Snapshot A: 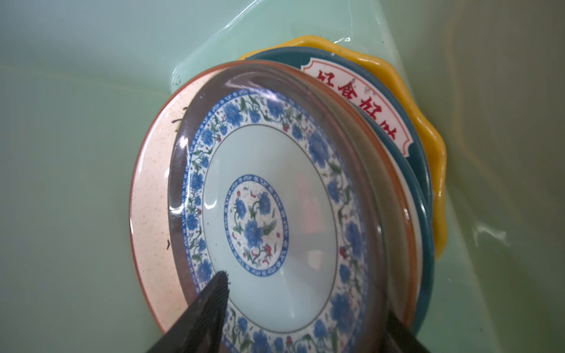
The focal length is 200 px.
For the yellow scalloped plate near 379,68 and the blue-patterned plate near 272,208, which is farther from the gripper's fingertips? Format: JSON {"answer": "yellow scalloped plate"}
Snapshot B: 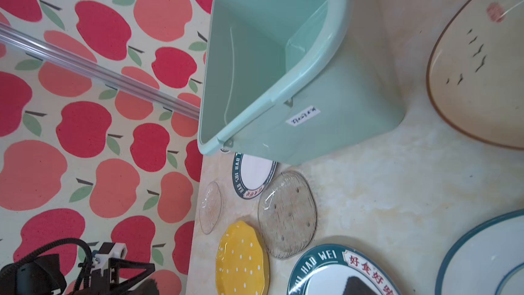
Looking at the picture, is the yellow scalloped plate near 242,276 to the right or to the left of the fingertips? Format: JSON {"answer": "left"}
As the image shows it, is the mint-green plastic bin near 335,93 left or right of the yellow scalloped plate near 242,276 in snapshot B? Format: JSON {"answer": "right"}
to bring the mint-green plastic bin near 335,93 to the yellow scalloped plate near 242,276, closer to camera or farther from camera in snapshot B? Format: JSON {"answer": "farther"}
